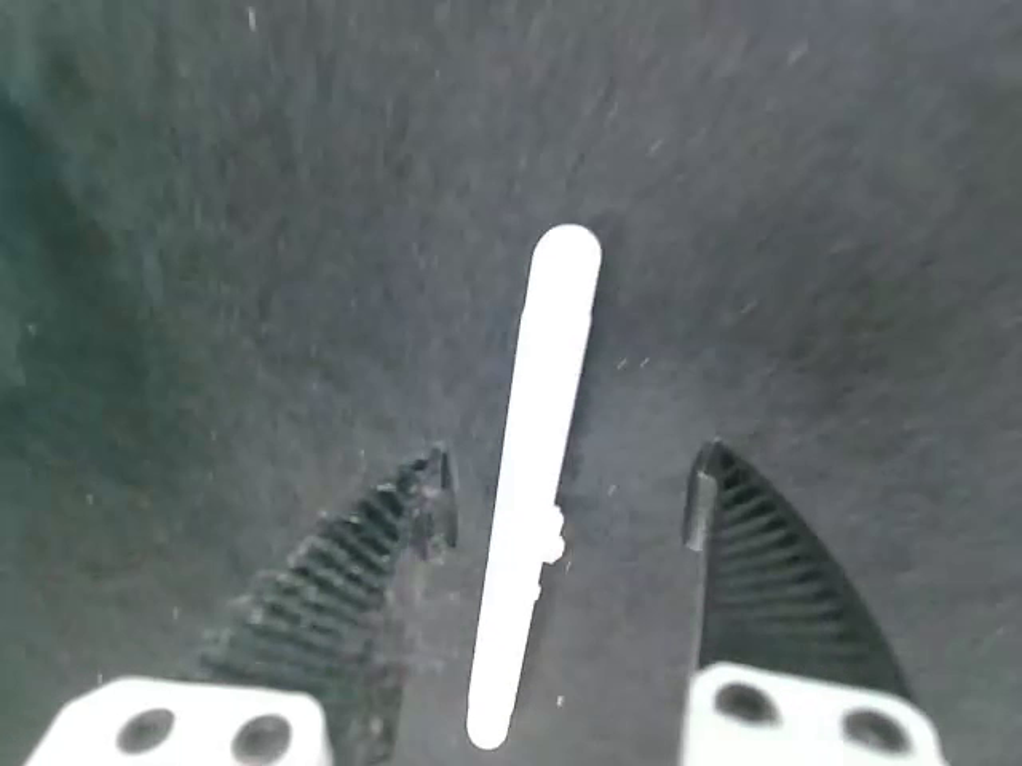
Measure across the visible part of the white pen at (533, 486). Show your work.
Physical size ≈ 1.3 cm
Edge pixels: (498, 482), (558, 490)
Size in the image = sqrt((558 - 498)^2 + (490 - 482)^2) = 61 px
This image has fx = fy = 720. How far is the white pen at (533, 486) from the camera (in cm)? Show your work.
Distance = focal length * physical size / size in the image = 720 * 1.3 / 61 = 15.3 cm
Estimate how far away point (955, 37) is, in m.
0.11
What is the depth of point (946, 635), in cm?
18.0
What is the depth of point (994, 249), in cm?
12.9
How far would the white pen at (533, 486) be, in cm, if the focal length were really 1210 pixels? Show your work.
Distance = focal length * physical size / size in the image = 1210 * 1.3 / 61 = 25.8 cm
